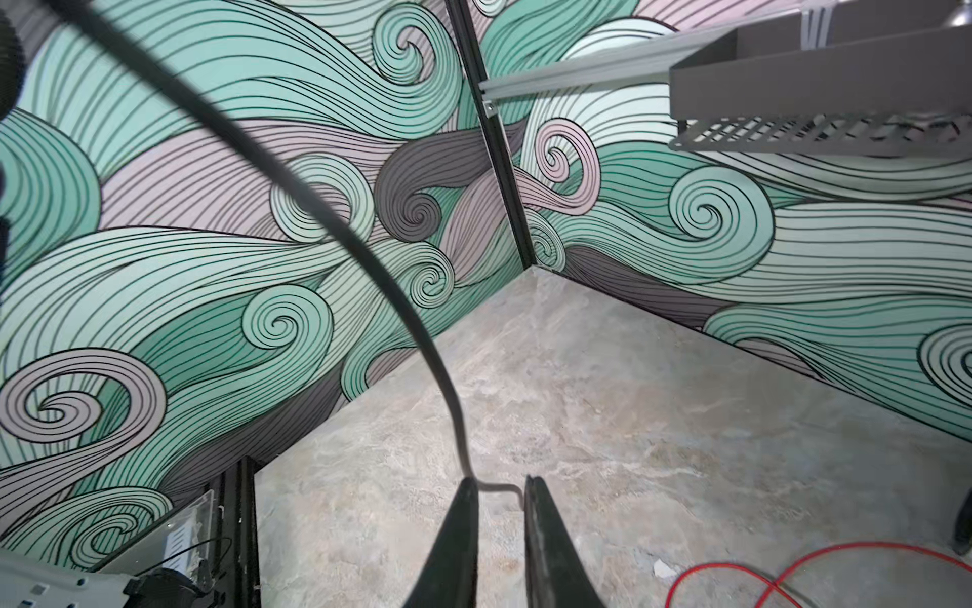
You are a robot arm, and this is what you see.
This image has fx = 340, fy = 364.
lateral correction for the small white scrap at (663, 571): Right
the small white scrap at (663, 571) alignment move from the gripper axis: Right 17.1 cm, then down 30.6 cm
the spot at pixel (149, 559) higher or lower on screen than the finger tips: Lower
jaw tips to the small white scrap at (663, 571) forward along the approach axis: 13.3 cm
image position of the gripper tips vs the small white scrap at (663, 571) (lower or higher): Higher
